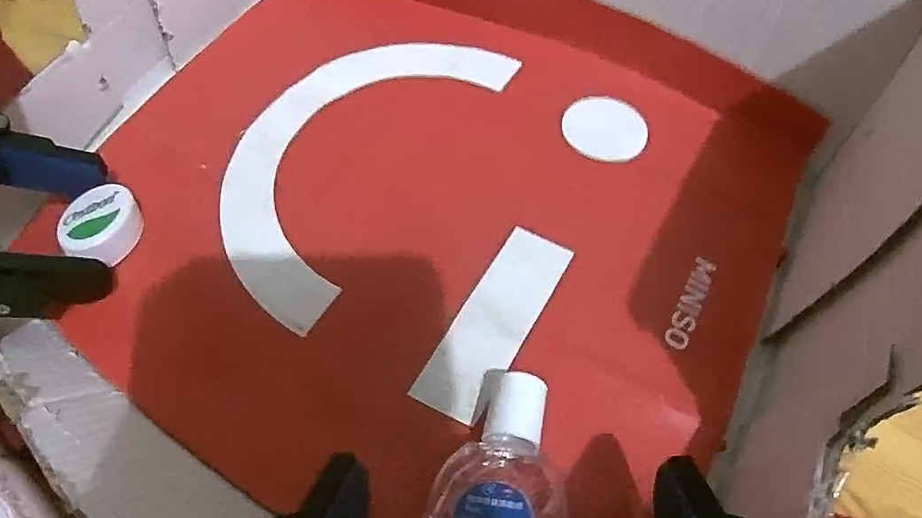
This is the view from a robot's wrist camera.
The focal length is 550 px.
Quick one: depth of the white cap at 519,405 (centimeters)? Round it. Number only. 15
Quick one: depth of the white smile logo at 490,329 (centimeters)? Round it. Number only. 17
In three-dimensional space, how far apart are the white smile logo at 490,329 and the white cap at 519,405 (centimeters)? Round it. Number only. 3
